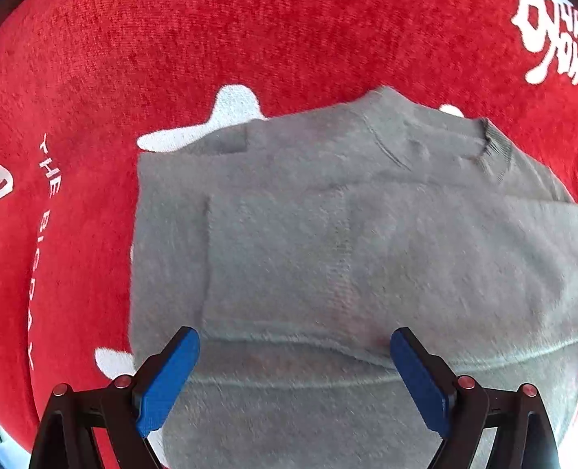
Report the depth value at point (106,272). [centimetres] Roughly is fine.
It's roughly 19 centimetres from the lens.
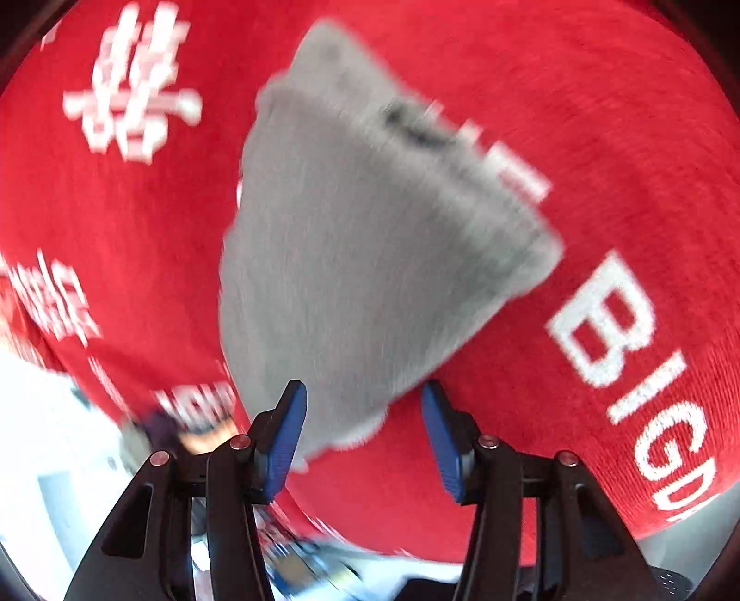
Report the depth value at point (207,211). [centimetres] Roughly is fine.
It's roughly 32 centimetres from the lens.
